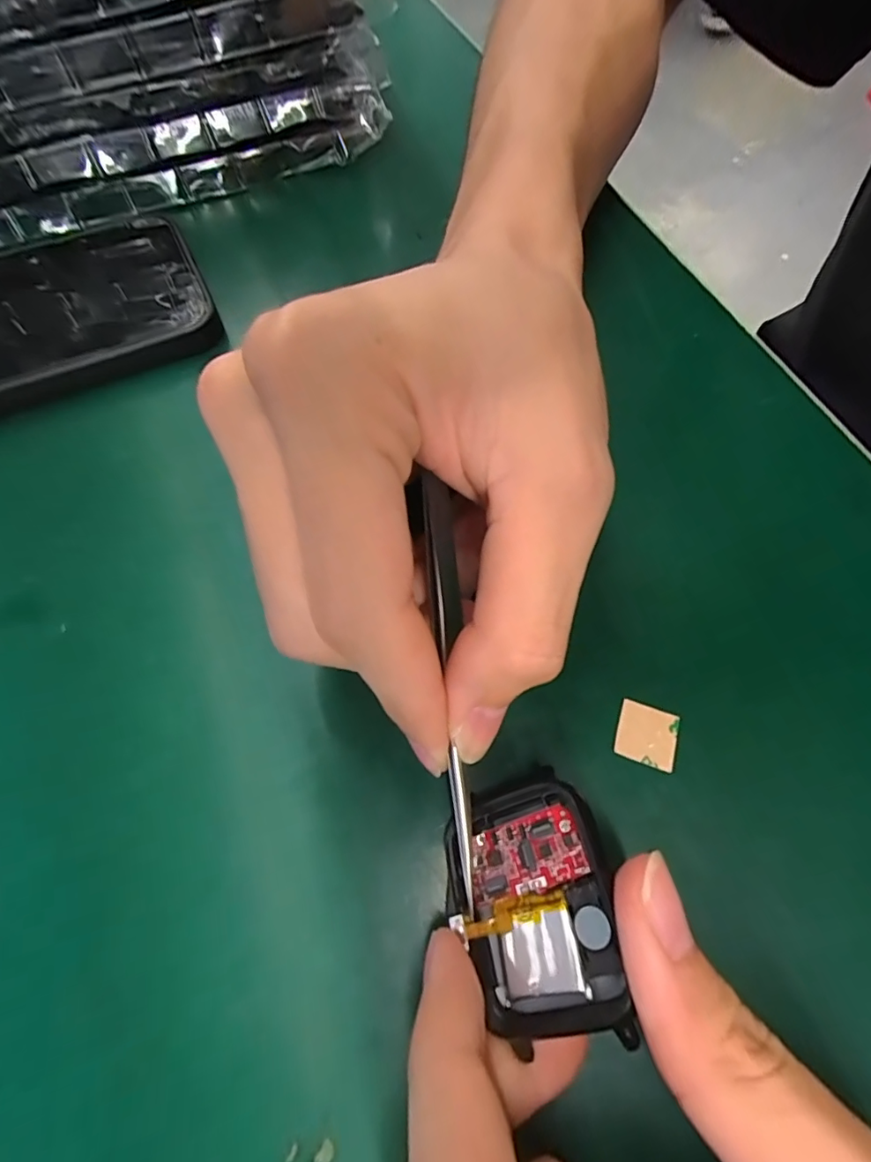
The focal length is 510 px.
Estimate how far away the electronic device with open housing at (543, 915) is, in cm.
11.1
